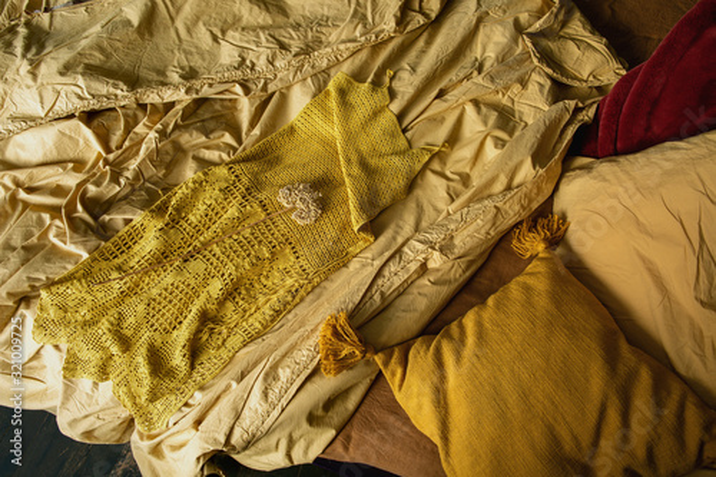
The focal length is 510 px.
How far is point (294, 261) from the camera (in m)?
0.82
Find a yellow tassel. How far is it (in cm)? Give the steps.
Location: (341, 345)
Edge pixels: (337, 315), (344, 370)
Apparent size = sqrt((344 - 337)**2 + (370 - 315)**2) = 55 px
True size ~ 8.0 cm
Depth = focal length * true size / apparent size = 510 * 8.0 / 55 = 74.2 cm
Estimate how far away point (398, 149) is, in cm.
89.7
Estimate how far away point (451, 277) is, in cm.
83.1
